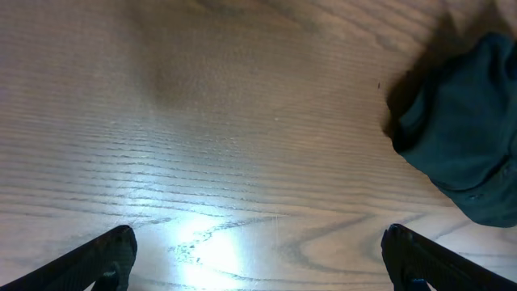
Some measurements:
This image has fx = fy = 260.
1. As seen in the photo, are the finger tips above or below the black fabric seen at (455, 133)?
Below.
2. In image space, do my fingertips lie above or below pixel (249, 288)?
Above.
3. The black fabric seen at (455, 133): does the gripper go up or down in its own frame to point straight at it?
Down.
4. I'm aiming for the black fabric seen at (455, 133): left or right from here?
Right.
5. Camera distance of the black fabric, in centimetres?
25.4 centimetres.
